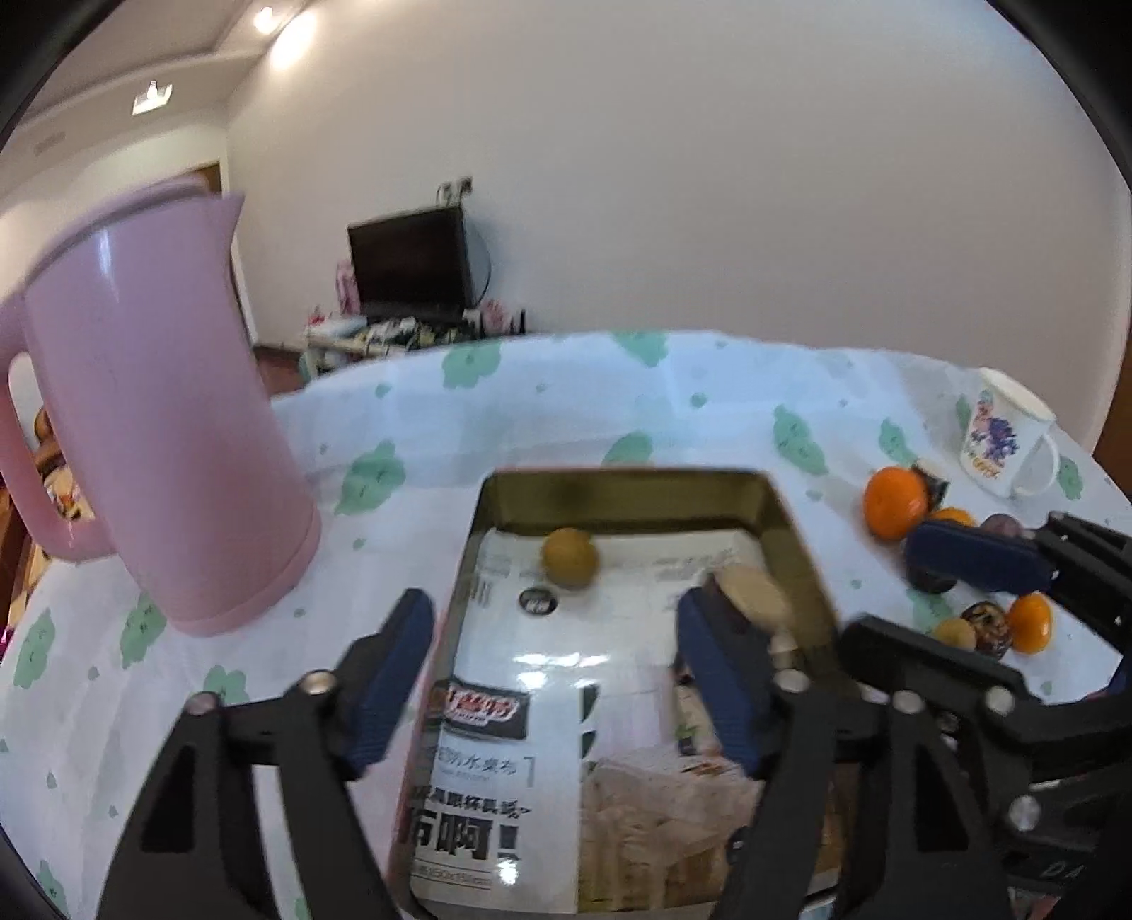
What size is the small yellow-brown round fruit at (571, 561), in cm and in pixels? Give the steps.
Actual span ~ 3.0 cm
Edge pixels: (560, 529), (580, 588)
Span in the image = sqrt((580 - 560)**2 + (588 - 529)**2) = 62 px
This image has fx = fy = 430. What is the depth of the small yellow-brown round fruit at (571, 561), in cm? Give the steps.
Distance = focal length * actual span / span in the image = 430 * 3.0 / 62 = 20.8 cm
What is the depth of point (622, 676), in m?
0.169
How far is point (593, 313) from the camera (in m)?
1.441
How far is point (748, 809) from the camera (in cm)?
11.4
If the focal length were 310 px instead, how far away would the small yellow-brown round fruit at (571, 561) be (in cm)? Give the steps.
Distance = focal length * actual span / span in the image = 310 * 3.0 / 62 = 15.0 cm
